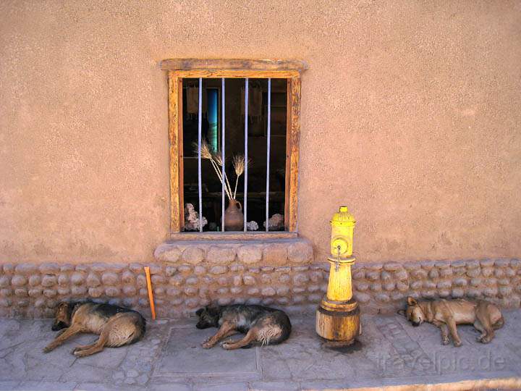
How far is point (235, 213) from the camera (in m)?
4.77
